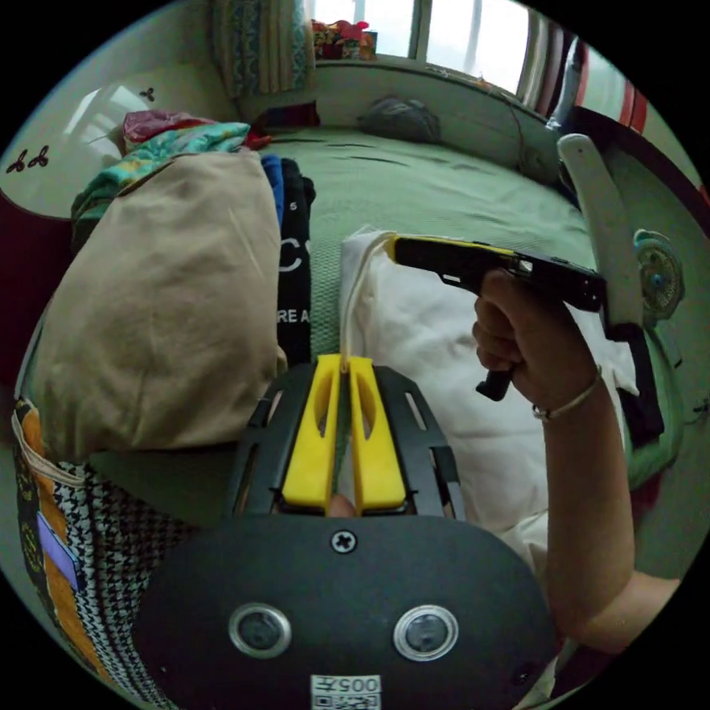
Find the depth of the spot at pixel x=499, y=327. Roughly 5.9 inches from the viewpoint.
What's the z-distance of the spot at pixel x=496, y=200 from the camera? It's 23.5 inches away.
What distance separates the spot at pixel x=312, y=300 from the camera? The depth is 12.5 inches.
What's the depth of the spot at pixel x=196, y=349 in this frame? Maybe 6.6 inches.
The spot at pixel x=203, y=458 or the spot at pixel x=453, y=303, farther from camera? Looks like the spot at pixel x=453, y=303.
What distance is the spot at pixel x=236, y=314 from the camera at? 7.2 inches or so.
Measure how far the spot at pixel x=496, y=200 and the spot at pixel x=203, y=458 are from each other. They're about 40.8 inches apart.
